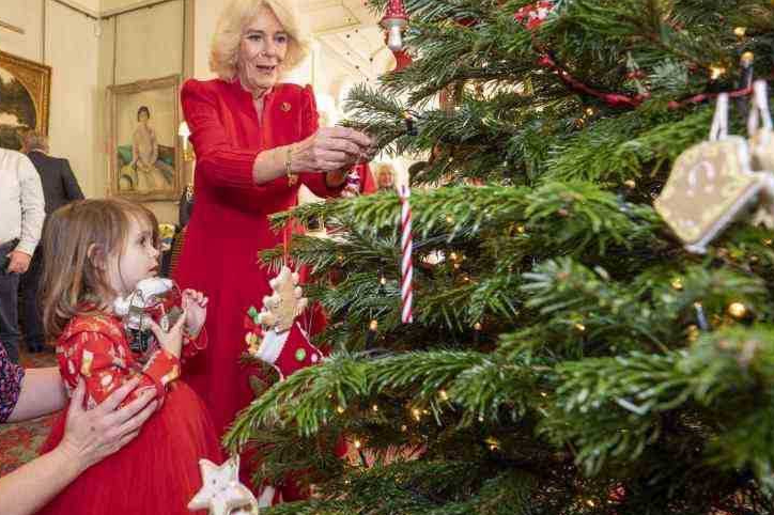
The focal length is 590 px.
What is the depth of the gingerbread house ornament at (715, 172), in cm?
39.7
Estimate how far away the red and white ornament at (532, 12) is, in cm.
71.7
